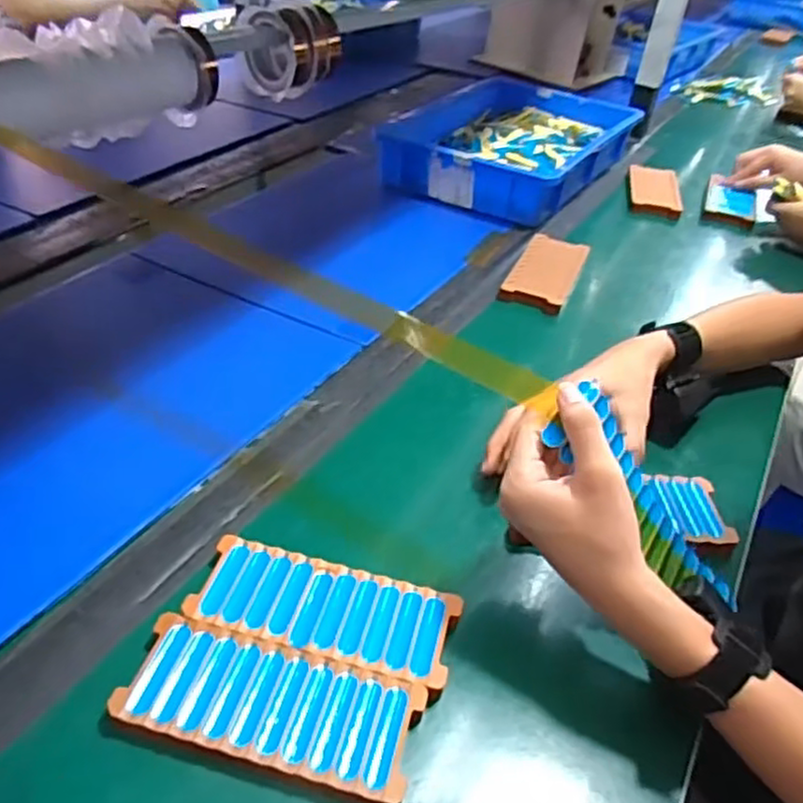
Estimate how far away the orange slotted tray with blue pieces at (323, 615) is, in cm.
47.4
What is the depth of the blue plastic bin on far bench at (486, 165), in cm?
112.3
